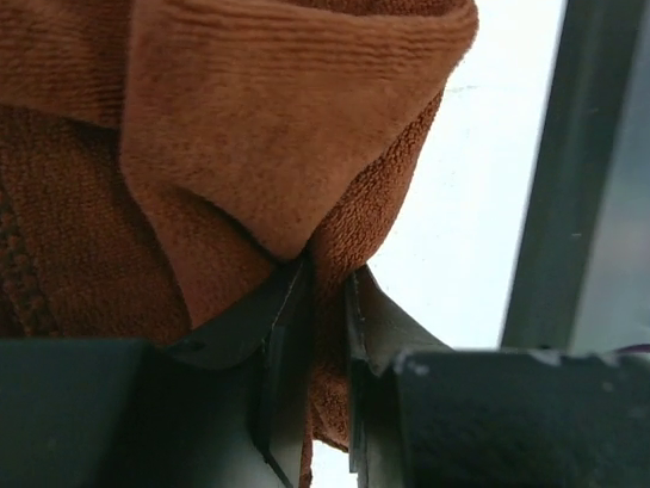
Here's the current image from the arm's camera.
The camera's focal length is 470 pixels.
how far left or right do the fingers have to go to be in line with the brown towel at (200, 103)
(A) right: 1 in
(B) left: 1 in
(B)
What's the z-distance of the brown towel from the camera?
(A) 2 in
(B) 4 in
(B)
